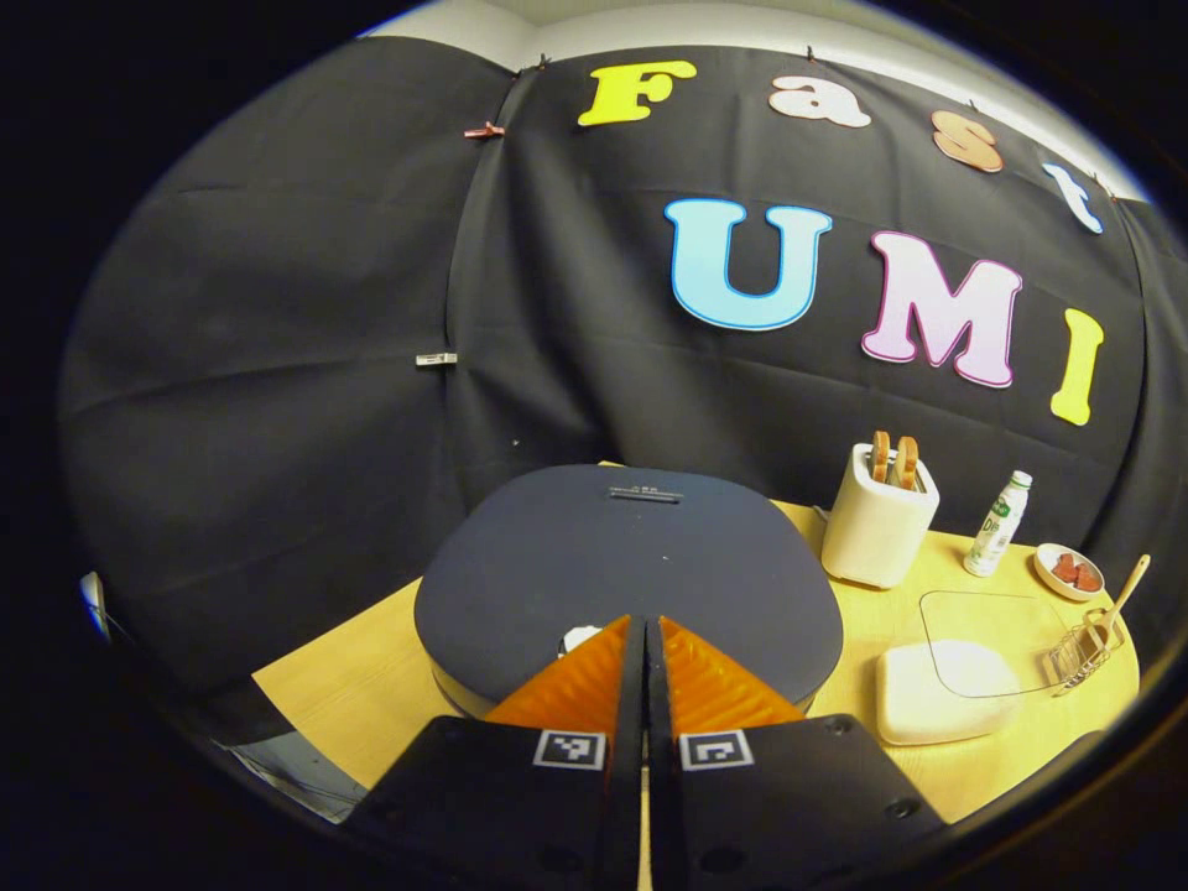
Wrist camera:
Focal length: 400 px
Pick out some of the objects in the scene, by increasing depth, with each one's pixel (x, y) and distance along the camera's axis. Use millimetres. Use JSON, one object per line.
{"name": "white box", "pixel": [874, 533], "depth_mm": 437}
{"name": "colorful letter", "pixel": [702, 286], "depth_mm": 701}

